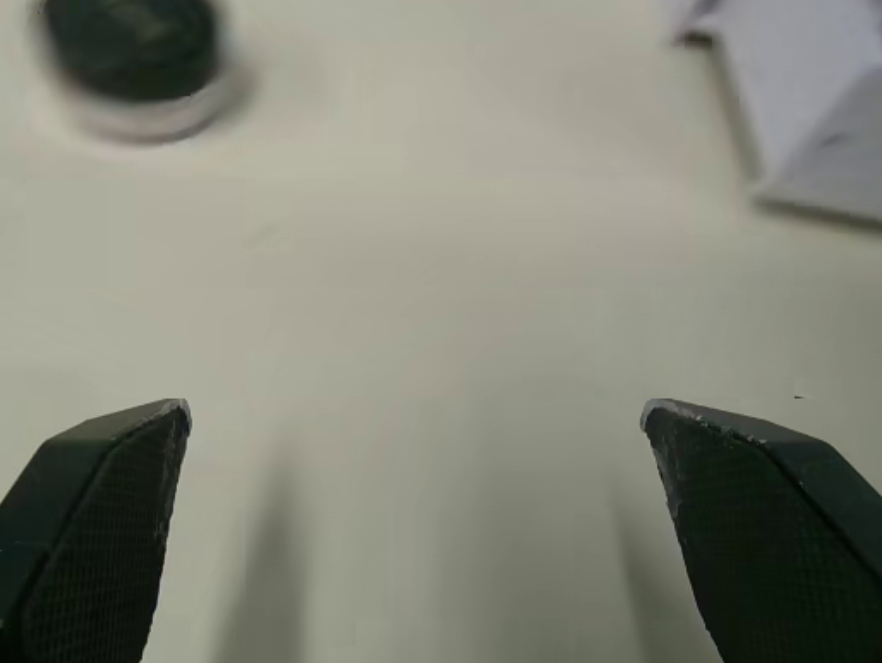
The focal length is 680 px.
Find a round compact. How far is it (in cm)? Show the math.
Pixel: (132, 35)
Edge pixels: (53, 68), (220, 37)
Apparent size = √((220 − 53)² + (68 − 37)²) = 170 px
Actual size ≈ 4.6 cm
Depth = focal length × actual size ÷ apparent size = 680 × 4.6 ÷ 170 = 18.4 cm
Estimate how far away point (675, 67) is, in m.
0.257
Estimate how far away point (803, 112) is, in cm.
19.0
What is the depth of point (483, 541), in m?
0.142
